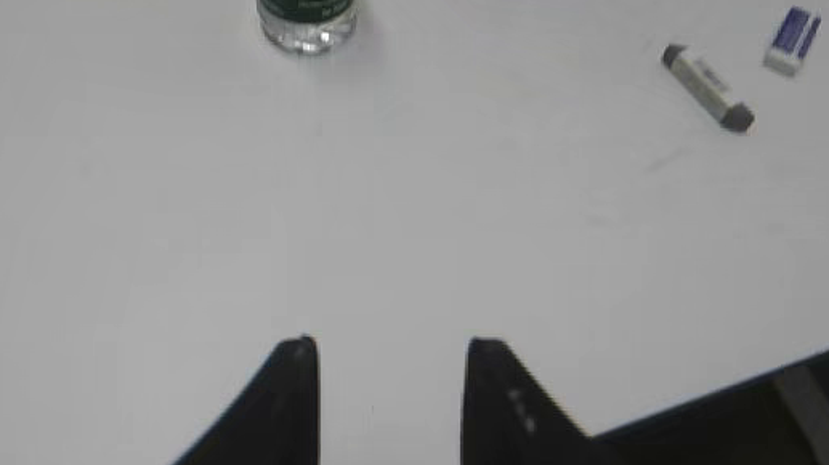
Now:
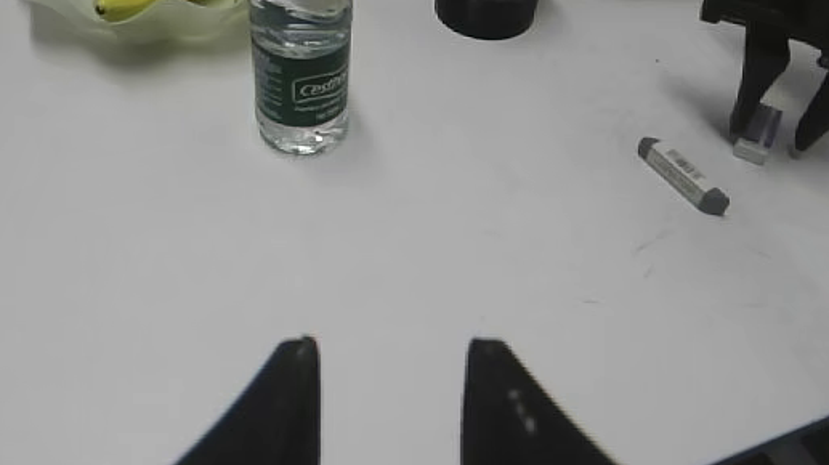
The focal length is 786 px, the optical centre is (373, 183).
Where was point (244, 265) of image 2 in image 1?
[243, 171]
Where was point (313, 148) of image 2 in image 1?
[318, 46]
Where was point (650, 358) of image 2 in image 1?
[656, 280]
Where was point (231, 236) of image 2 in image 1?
[230, 139]
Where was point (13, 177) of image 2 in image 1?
[2, 67]
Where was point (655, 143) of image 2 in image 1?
[681, 51]
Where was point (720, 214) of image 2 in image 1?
[743, 130]
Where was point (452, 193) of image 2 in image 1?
[463, 99]
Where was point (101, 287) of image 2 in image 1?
[95, 190]
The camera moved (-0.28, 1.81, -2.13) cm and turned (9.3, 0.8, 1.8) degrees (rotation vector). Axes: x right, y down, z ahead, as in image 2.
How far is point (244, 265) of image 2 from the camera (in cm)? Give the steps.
In image 1: (243, 171)
Lens distortion: small
Corrected for the turn = (243, 171) rotated by (-9.3, -0.8, -1.8) degrees = (232, 304)
Parallax in y = 304 - 265 = 39 px
Pixels from centre = 304 - 183 = 121 px
Depth = (focal length * move down - pixels from centre * move ahead) / parallax = (786 * 1.81 - 121 * (-2.13)) / 39 = (1422.66 - (-257.73)) / 39 = 1680.39 / 39 = 43.1 cm
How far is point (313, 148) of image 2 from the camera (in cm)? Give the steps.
In image 1: (318, 46)
Lens distortion: small
Corrected for the turn = (318, 46) rotated by (-9.3, -0.8, -1.8) degrees = (306, 177)
Parallax in y = 177 - 148 = 29 px
Pixels from centre = 177 - 183 = -6 px
Depth = (focal length * move down - pixels from centre * move ahead) / parallax = (786 * 1.81 - (-6) * (-2.13)) / 29 = (1422.66 - 12.78) / 29 = 1409.88 / 29 = 48.6 cm
